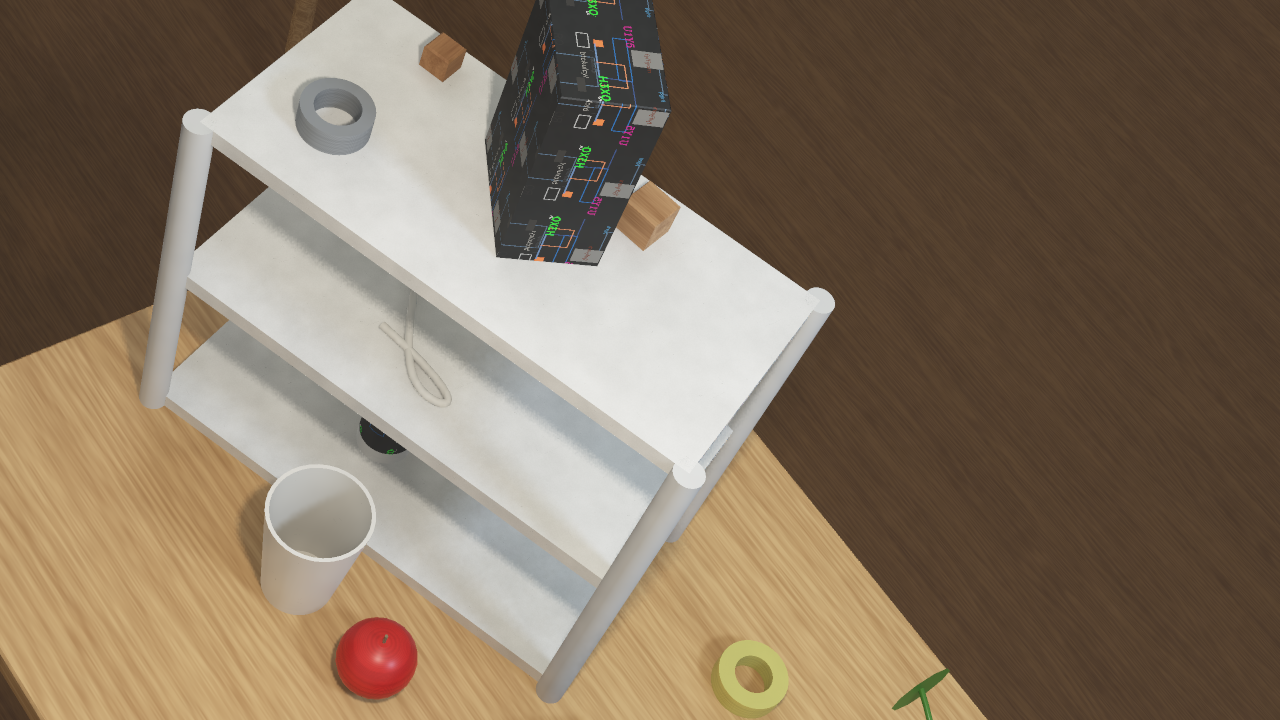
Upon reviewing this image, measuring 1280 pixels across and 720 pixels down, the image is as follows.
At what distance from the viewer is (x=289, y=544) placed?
1.37 m

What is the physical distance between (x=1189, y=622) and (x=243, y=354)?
1.55m

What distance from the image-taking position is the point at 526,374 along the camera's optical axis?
133.0cm

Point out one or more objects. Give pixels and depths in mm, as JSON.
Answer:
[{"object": "box", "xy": [574, 128], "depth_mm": 1076}]

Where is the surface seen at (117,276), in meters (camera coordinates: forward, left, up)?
(2.285, 0.662, 0.106)

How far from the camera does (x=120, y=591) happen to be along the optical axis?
1.33 meters

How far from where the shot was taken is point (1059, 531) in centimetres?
252.3

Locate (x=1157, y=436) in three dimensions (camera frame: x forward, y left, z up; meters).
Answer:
(2.681, -0.769, -0.114)

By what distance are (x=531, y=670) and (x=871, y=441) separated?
120.4 centimetres

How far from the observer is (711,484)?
1421 mm

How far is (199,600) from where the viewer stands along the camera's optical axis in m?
1.34

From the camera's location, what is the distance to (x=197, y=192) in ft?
3.96

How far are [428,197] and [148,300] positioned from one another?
3.921ft

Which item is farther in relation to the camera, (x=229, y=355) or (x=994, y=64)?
(x=994, y=64)

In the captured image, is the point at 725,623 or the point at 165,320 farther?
the point at 725,623

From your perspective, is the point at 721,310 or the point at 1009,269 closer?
the point at 721,310

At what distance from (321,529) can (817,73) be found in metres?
1.73

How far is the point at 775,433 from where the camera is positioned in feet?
8.09
